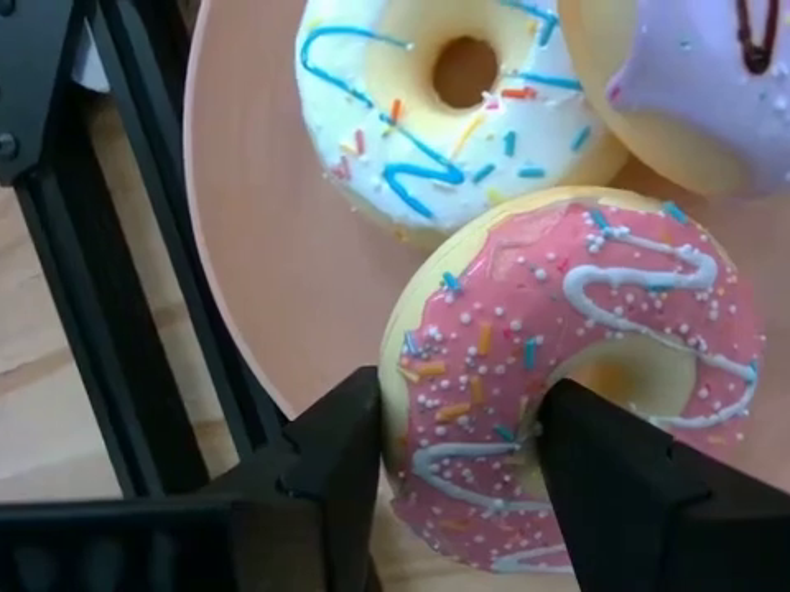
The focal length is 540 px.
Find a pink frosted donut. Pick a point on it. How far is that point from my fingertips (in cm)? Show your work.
Where the fingertips would meet: pixel (465, 394), depth ≈ 11.0 cm
Pink frosted donut: pixel (585, 288), depth ≈ 8.9 cm
Ahead = object depth - fingertip depth = 8.9 - 11.0 = -2.1 cm
Right of the fingertips ≈ 1.8 cm
Down from the fingertips ≈ -2.1 cm
Total distance = sqrt(ahead^2 + right^2 + down^2) = sqrt((-2.1)^2 + 1.8^2 + (-2.1)^2) = 3.5 cm
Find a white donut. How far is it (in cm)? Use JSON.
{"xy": [428, 161], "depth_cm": 11.6}
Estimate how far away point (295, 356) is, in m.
0.158
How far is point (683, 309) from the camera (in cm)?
9.4
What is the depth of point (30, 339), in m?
0.216
